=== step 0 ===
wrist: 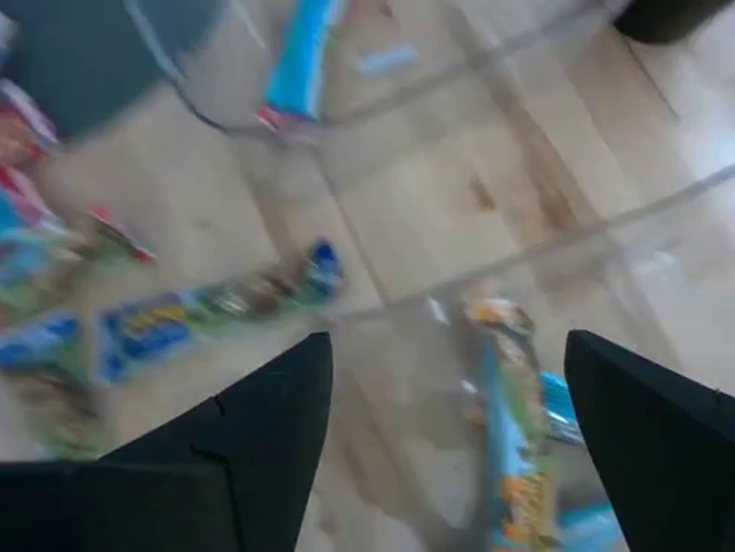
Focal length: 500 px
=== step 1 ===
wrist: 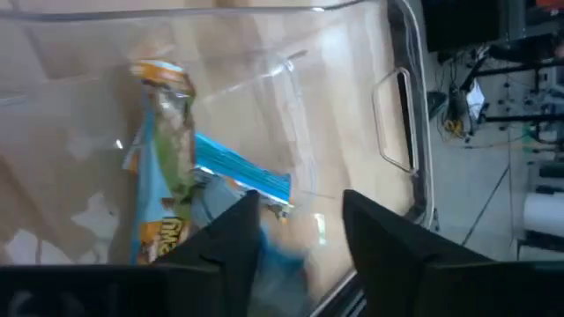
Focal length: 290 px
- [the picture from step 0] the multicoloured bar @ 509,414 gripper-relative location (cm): right: 4, down: 10, forward: 11
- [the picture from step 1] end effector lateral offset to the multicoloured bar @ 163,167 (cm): left: 8
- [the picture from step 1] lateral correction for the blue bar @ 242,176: left
